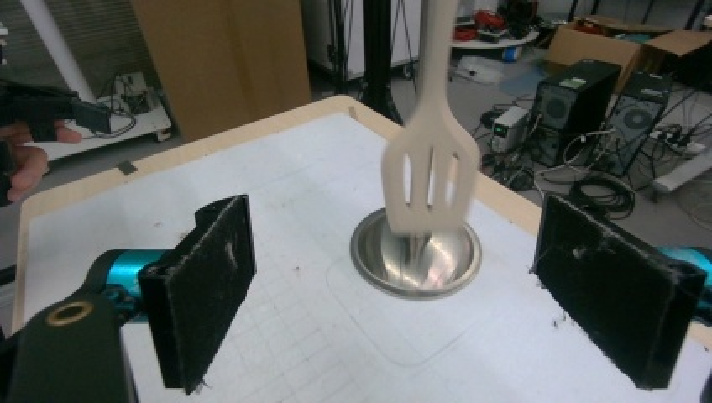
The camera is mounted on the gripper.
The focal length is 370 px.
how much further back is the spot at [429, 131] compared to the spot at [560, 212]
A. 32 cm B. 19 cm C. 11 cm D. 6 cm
B. 19 cm
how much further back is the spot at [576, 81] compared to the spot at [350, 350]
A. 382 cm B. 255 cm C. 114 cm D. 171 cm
C. 114 cm
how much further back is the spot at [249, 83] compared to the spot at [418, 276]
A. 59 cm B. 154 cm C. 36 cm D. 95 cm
B. 154 cm
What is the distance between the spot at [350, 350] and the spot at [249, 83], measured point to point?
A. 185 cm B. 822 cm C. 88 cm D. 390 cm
A. 185 cm
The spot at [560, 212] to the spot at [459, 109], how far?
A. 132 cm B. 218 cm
B. 218 cm
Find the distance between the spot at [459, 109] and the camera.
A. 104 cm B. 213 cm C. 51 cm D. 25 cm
B. 213 cm
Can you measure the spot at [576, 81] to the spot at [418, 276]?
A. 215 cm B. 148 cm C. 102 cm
B. 148 cm
